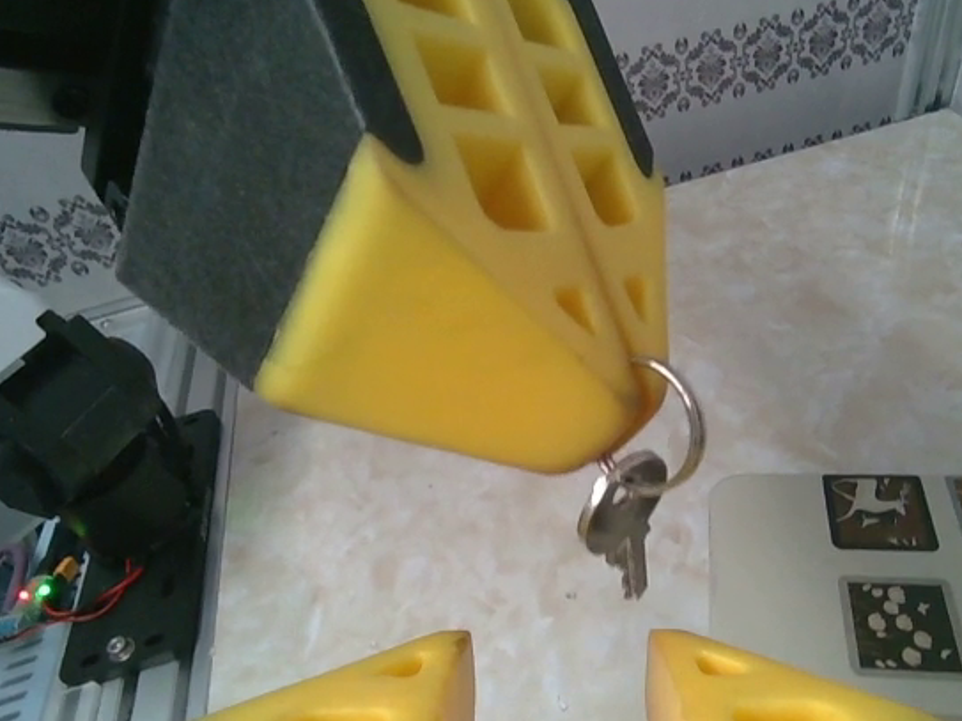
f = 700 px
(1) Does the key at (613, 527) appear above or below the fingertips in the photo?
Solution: The key at (613, 527) appears above the fingertips in the photo.
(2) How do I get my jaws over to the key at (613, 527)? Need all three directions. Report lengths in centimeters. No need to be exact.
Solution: 1 cm to the right, 2 cm up and 0 cm forward to reach the key at (613, 527).
